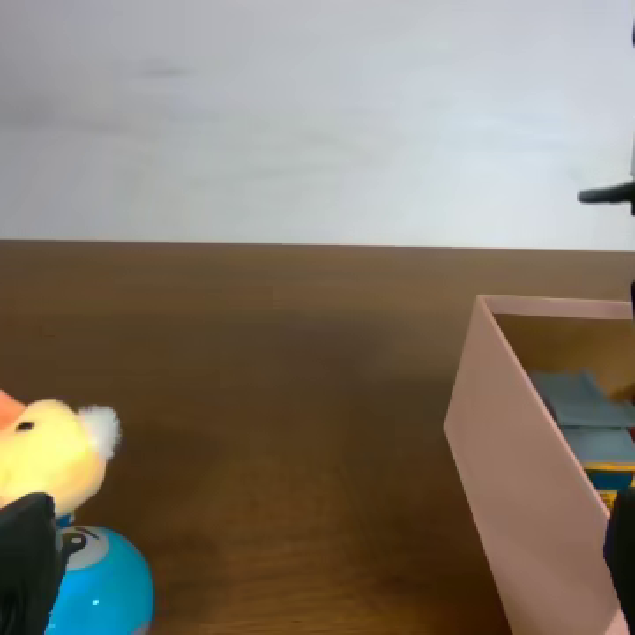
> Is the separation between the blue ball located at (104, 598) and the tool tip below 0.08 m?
no
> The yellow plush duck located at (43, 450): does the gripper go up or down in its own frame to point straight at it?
down
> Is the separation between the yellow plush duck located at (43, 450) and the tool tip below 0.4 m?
yes
